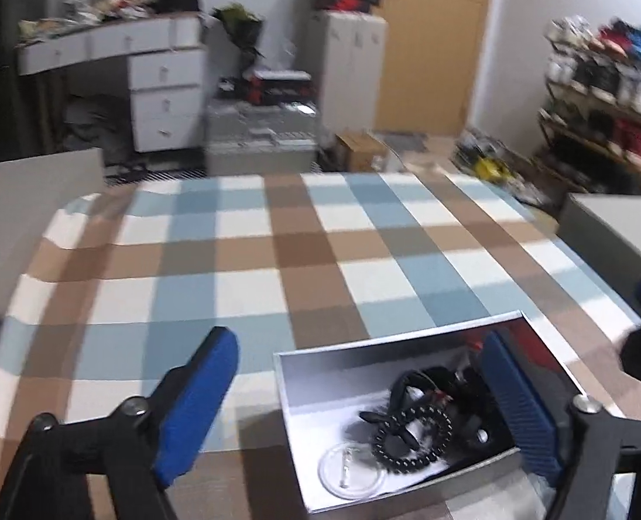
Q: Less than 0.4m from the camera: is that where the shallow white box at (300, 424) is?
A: Yes
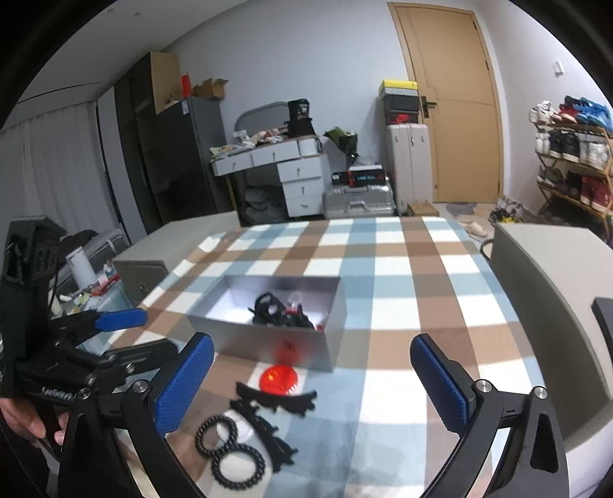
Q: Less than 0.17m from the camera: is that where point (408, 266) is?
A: No
